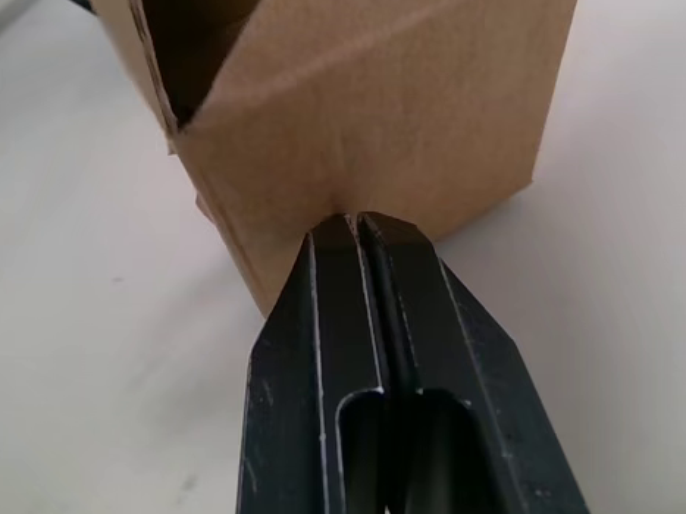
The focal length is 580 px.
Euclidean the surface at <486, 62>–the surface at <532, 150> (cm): 3
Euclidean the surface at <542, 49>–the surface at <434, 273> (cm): 5
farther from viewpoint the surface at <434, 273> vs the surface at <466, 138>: surface at <466, 138>
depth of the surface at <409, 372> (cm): 6
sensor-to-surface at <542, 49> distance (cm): 10
